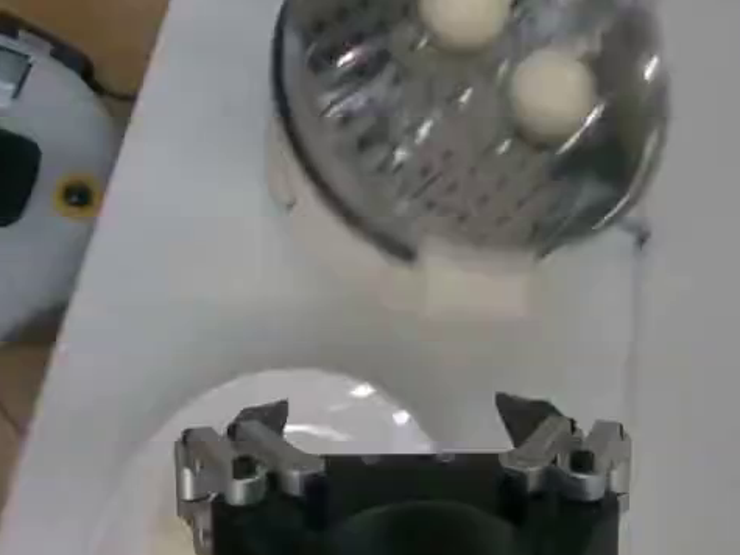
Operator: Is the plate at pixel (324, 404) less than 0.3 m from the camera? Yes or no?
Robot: No
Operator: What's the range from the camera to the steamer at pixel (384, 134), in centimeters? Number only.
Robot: 39.1
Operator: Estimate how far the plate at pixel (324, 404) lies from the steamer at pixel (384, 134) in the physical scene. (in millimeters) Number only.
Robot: 242
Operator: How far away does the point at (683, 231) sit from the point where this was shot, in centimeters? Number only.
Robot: 59.4
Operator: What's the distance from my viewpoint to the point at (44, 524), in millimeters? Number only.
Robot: 398
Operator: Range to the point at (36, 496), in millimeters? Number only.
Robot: 400
